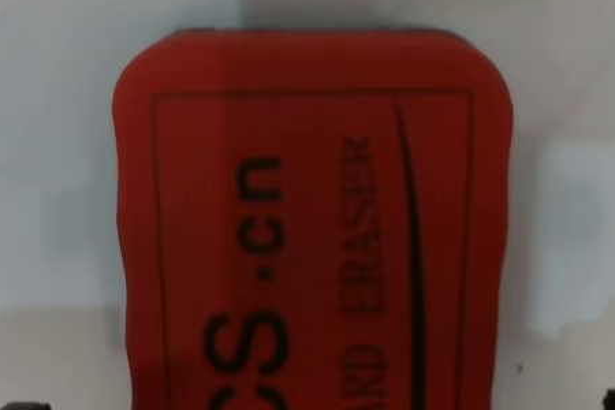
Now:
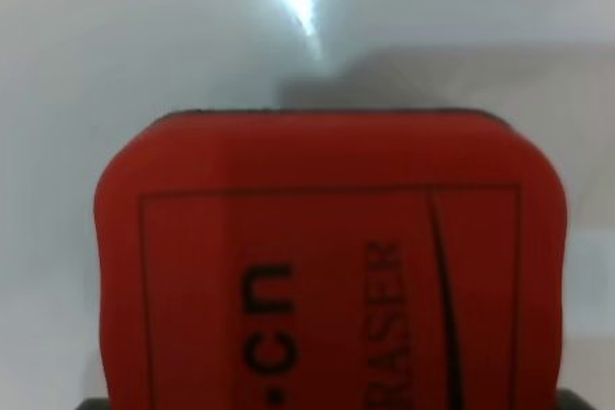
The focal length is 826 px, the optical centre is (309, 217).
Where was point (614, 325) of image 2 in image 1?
[562, 260]
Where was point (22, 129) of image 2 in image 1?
out of view
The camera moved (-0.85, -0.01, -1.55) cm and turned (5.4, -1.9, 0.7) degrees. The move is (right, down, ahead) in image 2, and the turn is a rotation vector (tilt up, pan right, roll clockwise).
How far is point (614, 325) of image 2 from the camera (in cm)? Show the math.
Same point in image 1: (562, 260)
Lens distortion: small
With the camera's turn undone = (562, 260) rotated by (-5.4, 1.9, -0.7) degrees = (596, 336)
Disparity in x = 596 - 614 = -18 px
Pixels from centre = 596 - 309 = 287 px
Depth = (focal length · move right - pixels from centre · move ahead) / disparity = (826 · (-0.85) - 287 · (-1.55)) / (-18) = (-702.1 - (-444.85)) / (-18) = -257.25 / (-18) = 14.3 cm
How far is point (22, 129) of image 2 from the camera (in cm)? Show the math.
Same point in image 1: out of view, so can't triangulate
Depth by eye ≈ 14.2 cm
